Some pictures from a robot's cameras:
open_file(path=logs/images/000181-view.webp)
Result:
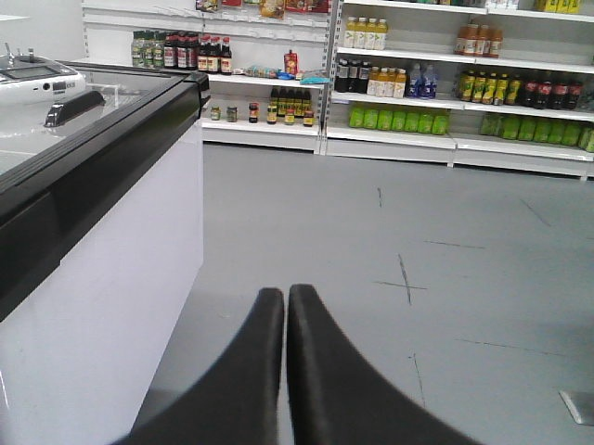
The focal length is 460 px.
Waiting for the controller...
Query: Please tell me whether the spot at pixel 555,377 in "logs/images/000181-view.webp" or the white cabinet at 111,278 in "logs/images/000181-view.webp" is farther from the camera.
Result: The spot at pixel 555,377 in "logs/images/000181-view.webp"
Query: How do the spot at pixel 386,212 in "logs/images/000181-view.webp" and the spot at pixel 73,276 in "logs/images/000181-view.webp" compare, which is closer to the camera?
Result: The spot at pixel 73,276 in "logs/images/000181-view.webp"
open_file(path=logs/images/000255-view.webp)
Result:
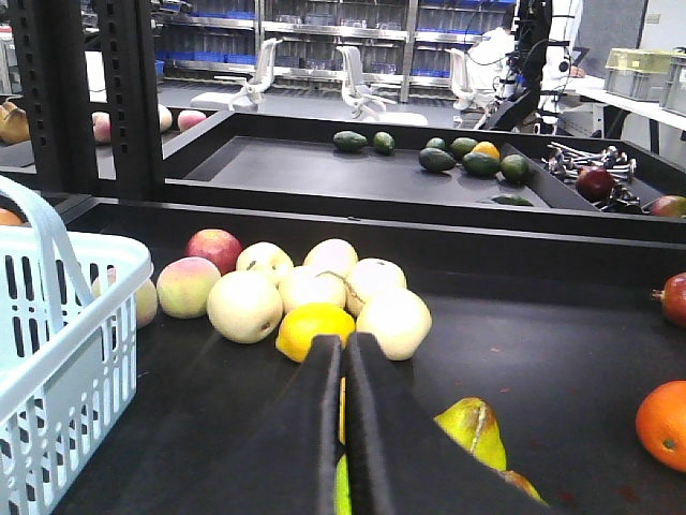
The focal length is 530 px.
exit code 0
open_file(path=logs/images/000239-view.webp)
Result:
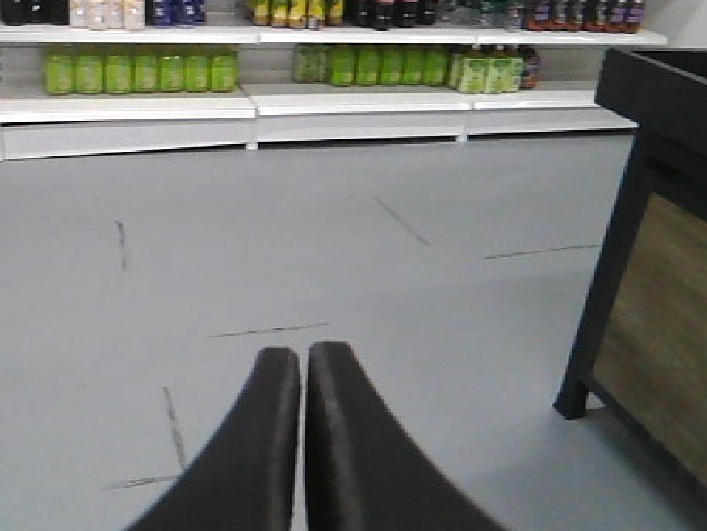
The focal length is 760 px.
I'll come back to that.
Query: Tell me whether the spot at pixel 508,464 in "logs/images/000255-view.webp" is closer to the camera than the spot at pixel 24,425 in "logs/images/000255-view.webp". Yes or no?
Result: No
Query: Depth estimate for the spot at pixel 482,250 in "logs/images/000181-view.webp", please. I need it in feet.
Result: 7.0 feet
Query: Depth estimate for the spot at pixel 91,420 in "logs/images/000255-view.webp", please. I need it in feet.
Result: 1.4 feet
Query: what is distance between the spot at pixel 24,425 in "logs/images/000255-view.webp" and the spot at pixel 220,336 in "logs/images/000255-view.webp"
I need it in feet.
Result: 1.0 feet
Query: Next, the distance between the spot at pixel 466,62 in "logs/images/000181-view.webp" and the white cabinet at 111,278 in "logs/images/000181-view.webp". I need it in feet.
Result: 9.9 feet
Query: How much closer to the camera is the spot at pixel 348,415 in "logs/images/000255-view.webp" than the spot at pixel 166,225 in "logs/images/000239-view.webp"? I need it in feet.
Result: 6.9 feet
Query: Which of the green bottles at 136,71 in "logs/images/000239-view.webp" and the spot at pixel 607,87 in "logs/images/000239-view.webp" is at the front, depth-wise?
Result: The spot at pixel 607,87 in "logs/images/000239-view.webp"
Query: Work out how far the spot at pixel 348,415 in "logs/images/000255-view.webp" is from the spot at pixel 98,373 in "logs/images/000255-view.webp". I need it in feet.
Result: 1.3 feet
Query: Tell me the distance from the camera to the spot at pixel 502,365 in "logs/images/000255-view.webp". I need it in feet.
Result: 2.0 feet
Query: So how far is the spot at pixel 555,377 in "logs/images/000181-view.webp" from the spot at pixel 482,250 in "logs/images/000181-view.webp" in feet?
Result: 2.6 feet
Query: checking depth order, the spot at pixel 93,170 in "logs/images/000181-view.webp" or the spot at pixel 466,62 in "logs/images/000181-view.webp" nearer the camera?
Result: The spot at pixel 93,170 in "logs/images/000181-view.webp"
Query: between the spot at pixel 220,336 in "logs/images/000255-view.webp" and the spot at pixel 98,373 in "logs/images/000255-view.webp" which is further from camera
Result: The spot at pixel 220,336 in "logs/images/000255-view.webp"
